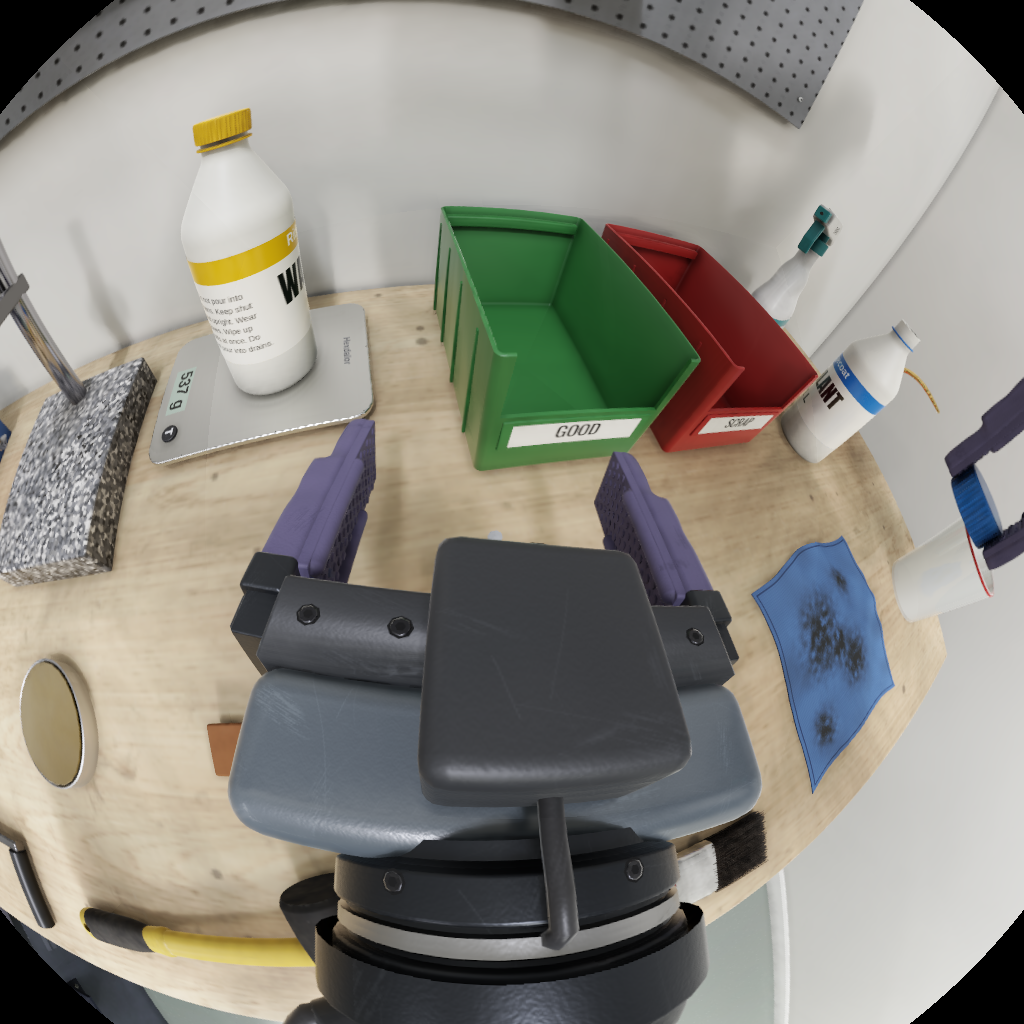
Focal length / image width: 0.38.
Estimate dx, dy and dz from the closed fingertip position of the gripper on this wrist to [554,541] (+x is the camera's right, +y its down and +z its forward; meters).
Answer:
(0.040, 0.042, 0.136)

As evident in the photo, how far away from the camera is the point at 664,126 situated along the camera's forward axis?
0.260 metres

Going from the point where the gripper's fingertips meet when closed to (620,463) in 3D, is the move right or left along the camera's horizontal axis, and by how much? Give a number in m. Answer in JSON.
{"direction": "right", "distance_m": 0.050}

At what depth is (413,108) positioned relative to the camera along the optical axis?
216 mm

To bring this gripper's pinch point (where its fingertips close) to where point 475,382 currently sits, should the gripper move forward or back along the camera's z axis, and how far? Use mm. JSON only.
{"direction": "forward", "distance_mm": 94}

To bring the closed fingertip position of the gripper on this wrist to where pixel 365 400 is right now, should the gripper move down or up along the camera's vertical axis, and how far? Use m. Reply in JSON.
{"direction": "up", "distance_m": 0.072}

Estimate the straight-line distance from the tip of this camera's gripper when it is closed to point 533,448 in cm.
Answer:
14.1

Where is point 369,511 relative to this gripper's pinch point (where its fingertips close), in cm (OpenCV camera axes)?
(-9.7, 2.0, 11.8)

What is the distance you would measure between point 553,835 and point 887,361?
508 millimetres

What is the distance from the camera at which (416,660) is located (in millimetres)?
62

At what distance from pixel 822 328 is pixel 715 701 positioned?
0.998 m

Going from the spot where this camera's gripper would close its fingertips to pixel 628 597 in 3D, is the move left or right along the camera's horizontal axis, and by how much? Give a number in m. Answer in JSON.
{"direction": "right", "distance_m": 0.024}

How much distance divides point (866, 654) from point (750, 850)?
271 mm

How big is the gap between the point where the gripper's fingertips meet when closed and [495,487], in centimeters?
14.7

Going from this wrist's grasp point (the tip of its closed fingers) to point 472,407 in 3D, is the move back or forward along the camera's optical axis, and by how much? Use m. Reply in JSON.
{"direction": "forward", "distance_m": 0.116}

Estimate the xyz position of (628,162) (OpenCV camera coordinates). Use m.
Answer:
(0.133, -0.400, 0.307)

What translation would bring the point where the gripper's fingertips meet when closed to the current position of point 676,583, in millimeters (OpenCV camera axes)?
(54, 40, -55)

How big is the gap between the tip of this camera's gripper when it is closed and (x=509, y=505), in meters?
0.144

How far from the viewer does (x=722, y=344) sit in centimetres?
39.7

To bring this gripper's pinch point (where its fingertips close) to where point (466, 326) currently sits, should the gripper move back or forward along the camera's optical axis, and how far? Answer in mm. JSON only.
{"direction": "forward", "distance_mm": 95}
